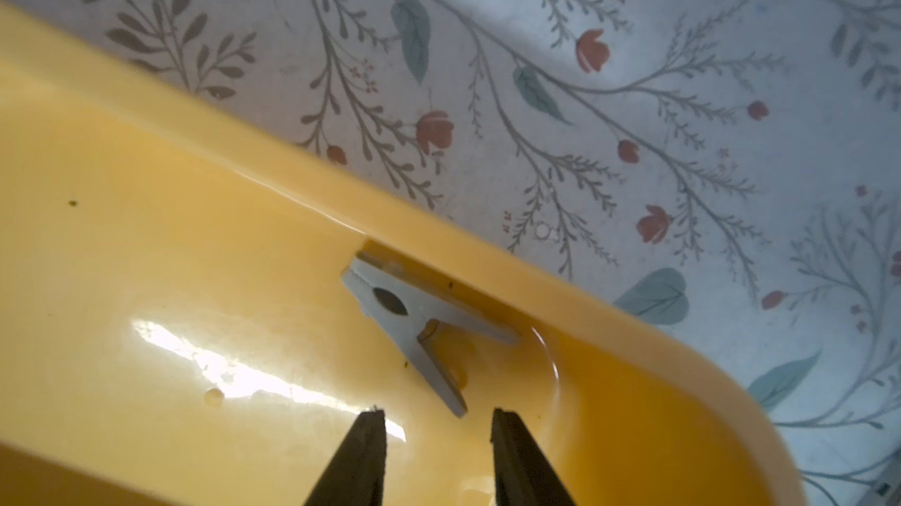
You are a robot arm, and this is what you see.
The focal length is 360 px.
If you had to point to where the glossy yellow plastic storage box at x=163, y=360 isn't, would you point right or left of centre?
right

After a quarter turn to the right, which edge would the glossy yellow plastic storage box at x=163, y=360 be closer to, the top or bottom?
top

